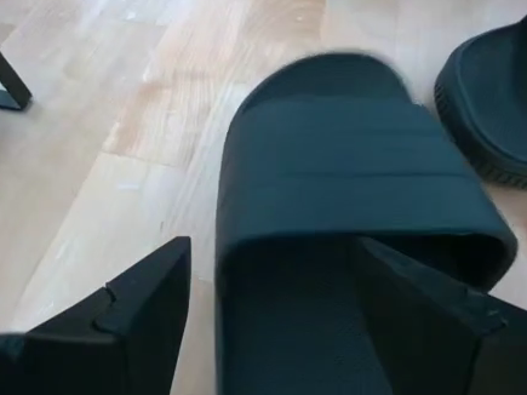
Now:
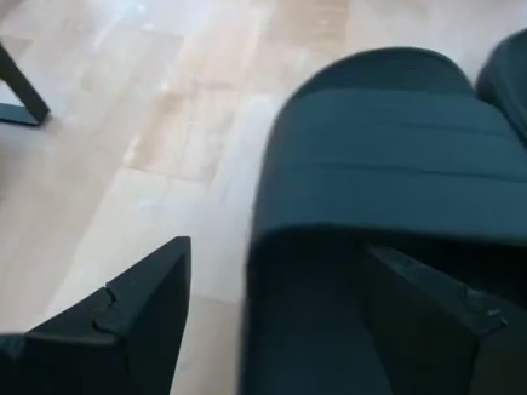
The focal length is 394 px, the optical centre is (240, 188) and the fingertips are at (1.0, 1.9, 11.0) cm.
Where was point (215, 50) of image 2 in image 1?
[195, 41]
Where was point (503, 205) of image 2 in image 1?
[440, 197]
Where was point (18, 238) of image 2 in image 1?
[2, 216]
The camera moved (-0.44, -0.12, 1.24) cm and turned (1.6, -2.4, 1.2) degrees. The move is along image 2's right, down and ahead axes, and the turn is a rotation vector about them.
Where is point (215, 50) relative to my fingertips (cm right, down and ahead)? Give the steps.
In image 1: (195, 41)
Lens distortion: small
With the camera's turn undone = (195, 41) rotated by (-1.6, 2.4, -1.2) degrees = (209, 55)
Shift in x = 209 - 215 = -6 px, too small to triangulate
Estimated depth ≈ 23.7 cm
Right of the camera = (x - centre x) · depth / focal length = (215 - 240) · 23.7 / 394 = -1.5 cm
Down from the camera = (y - centre y) · depth / focal length = (50 - 188) · 23.7 / 394 = -8.3 cm
Offset = (right, down, depth) - fingertips = (-1.5, -8.3, 23.7) - (1.0, 1.9, 11.0) = (-2.5, -10.2, 12.7) cm
Would the fingertips close on that exact spot? no
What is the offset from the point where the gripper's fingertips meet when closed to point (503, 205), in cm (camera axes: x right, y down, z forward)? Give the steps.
In image 1: (440, 197)
Lens distortion: small
With the camera's turn undone = (440, 197) rotated by (-1.6, 2.4, -1.2) degrees = (462, 204)
Shift in x = 462 - 503 = -41 px
Pixels from centre = 462 - 240 = 222 px
Depth = (focal length · move right - pixels from centre · move ahead) / shift = (394 · (-0.44) - 222 · 1.24) / (-41) = (-173.36 - 275.28) / (-41) = -448.64 / (-41) = 10.9 cm
Right of the camera = (x - centre x) · depth / focal length = (503 - 240) · 10.9 / 394 = 7.3 cm
Down from the camera = (y - centre y) · depth / focal length = (205 - 188) · 10.9 / 394 = 0.5 cm
Offset = (right, down, depth) - fingertips = (7.3, 0.5, 10.9) - (1.0, 1.9, 11.0) = (6.3, -1.4, -0.1) cm
Would the fingertips close on that exact spot? no
